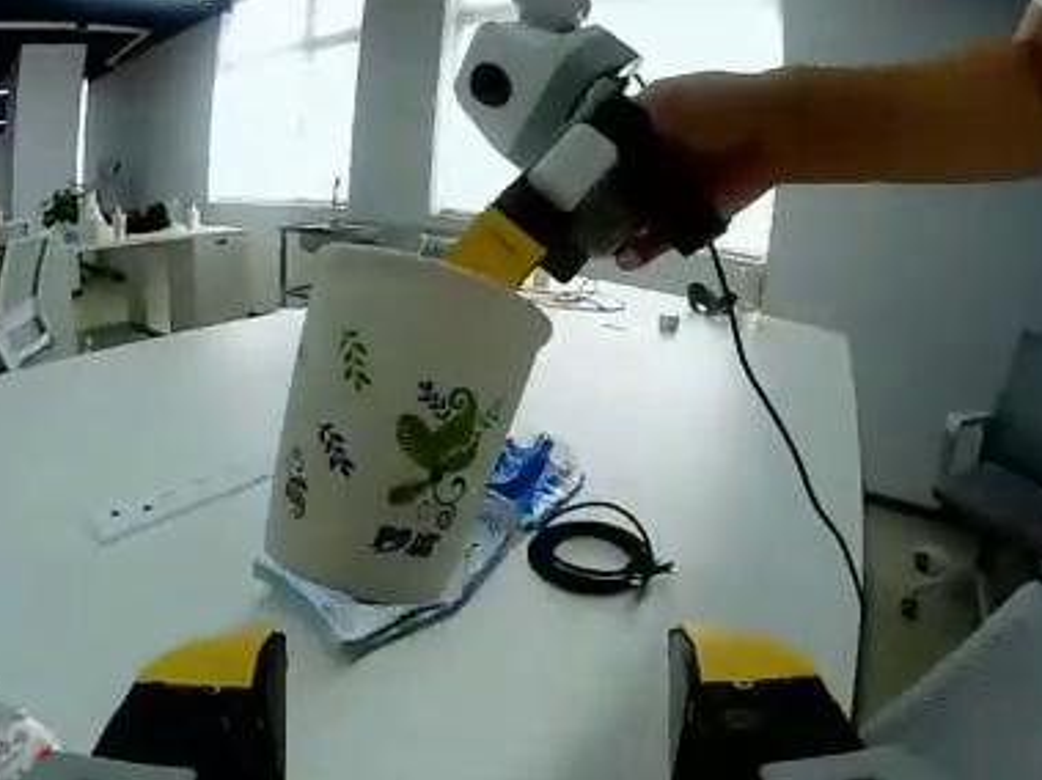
The white power strip located at (116, 517) or the paper cup located at (416, 352): which one is farther away from the camera?
Answer:
The white power strip.
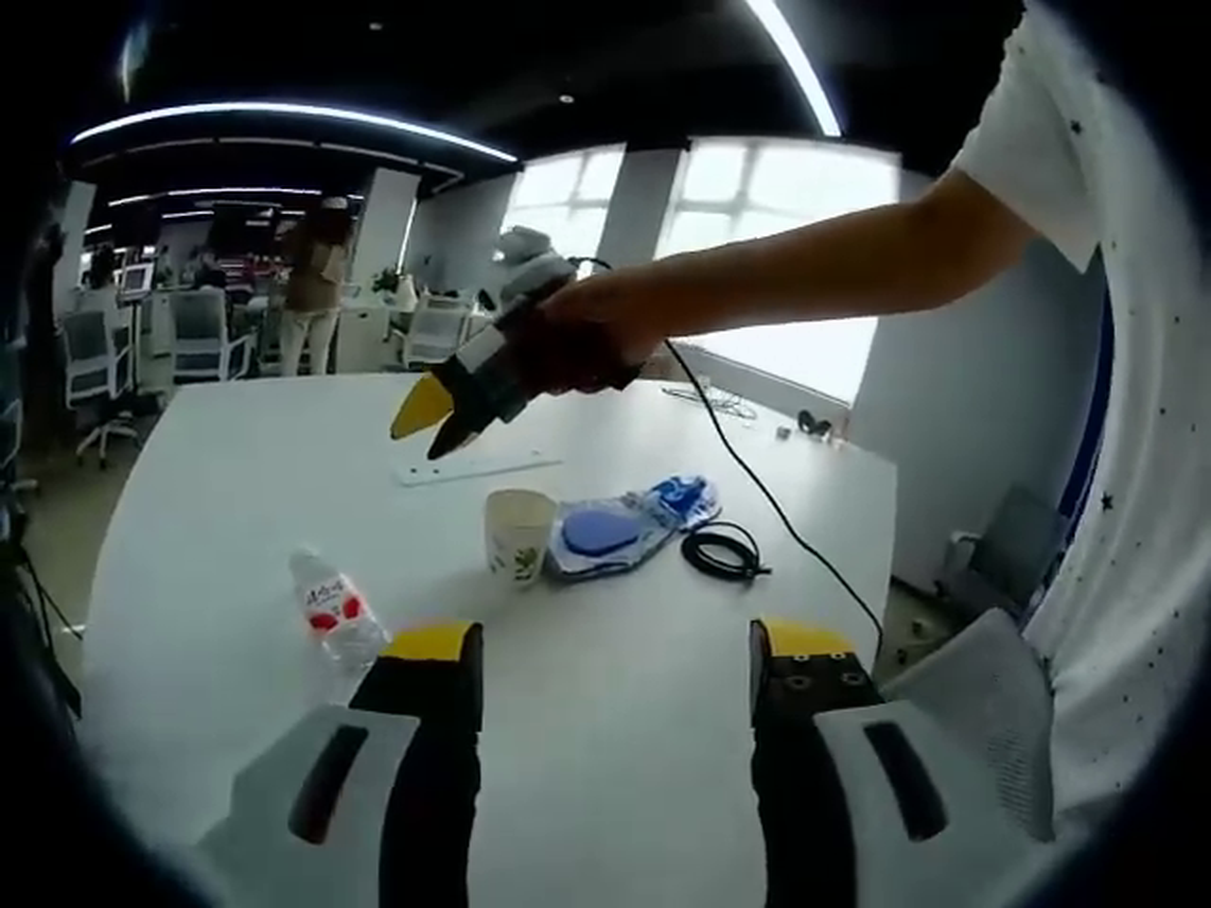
The small plastic bottle located at (337, 613) or the paper cup located at (515, 553): which one is farther away from the camera?
Answer:
The paper cup.
